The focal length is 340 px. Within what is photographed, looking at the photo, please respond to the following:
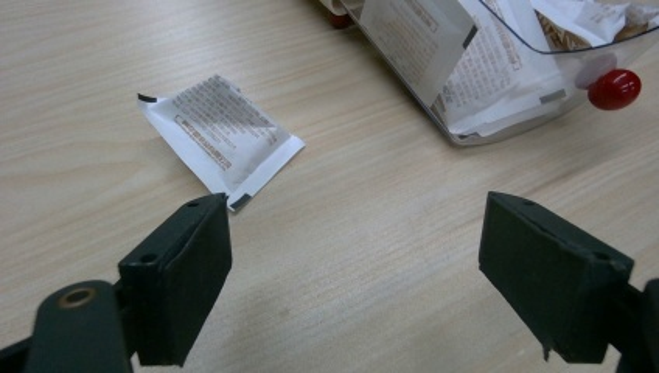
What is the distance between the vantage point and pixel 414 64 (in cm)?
16.5

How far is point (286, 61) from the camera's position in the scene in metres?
0.207

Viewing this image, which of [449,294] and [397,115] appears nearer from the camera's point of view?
[449,294]

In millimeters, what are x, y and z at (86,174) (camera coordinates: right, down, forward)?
(-112, -6, 155)

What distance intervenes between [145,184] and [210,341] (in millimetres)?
77

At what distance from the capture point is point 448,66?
5.83 inches

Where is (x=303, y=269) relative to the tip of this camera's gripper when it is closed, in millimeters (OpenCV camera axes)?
(-20, 25, 20)

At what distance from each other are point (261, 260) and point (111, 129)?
0.109 meters

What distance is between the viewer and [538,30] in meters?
0.145

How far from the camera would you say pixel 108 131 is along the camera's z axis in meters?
0.170

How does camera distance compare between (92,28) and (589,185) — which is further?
(92,28)

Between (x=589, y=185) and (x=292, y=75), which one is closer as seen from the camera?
(x=589, y=185)

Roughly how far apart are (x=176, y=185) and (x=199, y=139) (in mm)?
24

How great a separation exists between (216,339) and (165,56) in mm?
171

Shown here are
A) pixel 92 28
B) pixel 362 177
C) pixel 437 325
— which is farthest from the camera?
pixel 92 28

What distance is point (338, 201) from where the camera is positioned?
150mm

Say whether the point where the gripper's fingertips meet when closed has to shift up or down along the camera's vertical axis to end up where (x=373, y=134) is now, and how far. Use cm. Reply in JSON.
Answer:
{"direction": "up", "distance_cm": 3.4}

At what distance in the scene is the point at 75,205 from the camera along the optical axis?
0.145m

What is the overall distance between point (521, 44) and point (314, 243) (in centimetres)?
12.5

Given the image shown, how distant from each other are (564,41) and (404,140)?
8.0 cm

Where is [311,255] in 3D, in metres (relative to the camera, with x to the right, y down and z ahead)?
(-0.007, 0.028, 0.136)

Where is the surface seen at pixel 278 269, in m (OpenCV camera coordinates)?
(-0.020, 0.033, 0.133)

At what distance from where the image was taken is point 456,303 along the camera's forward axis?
0.424 ft

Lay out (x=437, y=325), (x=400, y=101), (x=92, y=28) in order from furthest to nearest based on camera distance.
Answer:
(x=92, y=28)
(x=400, y=101)
(x=437, y=325)

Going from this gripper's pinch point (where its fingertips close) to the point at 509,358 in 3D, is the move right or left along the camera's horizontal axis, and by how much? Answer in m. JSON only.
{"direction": "right", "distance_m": 0.055}

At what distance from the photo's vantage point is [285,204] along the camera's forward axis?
148mm

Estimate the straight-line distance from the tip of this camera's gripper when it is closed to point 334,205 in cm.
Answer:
3.6
